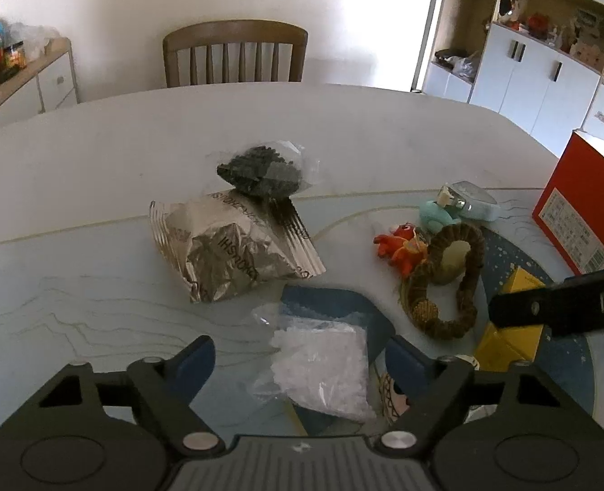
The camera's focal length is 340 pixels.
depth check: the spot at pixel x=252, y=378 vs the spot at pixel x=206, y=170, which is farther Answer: the spot at pixel x=206, y=170
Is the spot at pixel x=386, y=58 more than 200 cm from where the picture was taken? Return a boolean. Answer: false
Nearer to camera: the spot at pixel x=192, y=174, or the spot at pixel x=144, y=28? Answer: the spot at pixel x=192, y=174
